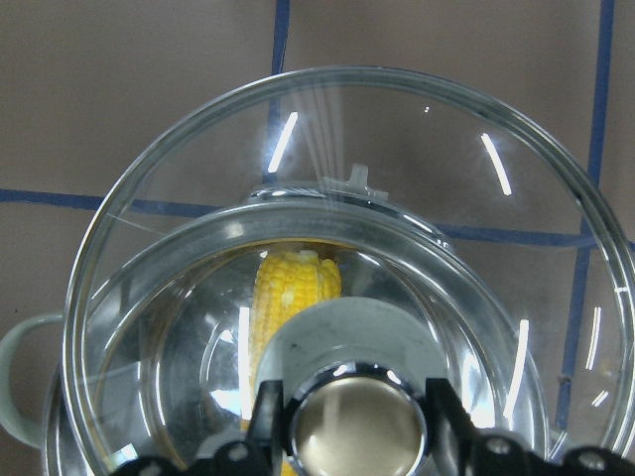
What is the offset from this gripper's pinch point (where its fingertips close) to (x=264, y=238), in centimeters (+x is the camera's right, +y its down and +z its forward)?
(-3.6, -5.8, 4.5)

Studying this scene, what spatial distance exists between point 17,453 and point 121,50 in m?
0.312

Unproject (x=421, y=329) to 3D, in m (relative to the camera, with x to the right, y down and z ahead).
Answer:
(0.036, 0.031, 0.160)

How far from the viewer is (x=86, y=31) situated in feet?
1.111

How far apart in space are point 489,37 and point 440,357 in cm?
27.8

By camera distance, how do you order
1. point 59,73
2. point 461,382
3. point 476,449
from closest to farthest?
point 476,449
point 461,382
point 59,73

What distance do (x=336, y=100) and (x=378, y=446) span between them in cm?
26.2

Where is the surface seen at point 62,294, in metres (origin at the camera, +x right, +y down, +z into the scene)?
(-0.192, 0.041, 0.345)

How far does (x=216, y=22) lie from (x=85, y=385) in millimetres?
266

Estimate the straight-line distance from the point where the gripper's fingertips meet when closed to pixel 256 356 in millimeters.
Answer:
115

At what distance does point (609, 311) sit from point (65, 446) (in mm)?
366

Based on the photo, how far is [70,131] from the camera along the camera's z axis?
0.342 meters

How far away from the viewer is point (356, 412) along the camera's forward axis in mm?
134

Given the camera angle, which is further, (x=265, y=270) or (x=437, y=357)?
(x=265, y=270)

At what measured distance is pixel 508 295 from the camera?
0.348 m

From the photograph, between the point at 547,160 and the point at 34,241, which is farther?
the point at 34,241

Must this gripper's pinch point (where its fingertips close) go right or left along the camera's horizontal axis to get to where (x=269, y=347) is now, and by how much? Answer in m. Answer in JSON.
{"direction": "left", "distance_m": 0.029}

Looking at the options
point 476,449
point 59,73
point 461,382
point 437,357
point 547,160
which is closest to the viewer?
point 476,449

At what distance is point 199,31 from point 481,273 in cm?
27.7

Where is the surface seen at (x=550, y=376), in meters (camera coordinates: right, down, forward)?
(0.177, 0.104, 0.351)

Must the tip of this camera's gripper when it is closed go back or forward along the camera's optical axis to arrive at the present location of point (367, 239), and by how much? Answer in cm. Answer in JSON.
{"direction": "forward", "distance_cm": 4.4}

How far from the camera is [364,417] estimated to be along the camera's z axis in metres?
0.134

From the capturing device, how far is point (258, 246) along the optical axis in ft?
0.702

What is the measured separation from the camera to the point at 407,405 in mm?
134

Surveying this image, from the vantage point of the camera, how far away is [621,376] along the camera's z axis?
0.647ft

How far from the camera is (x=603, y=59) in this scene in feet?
1.126

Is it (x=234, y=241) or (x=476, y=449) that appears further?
(x=234, y=241)
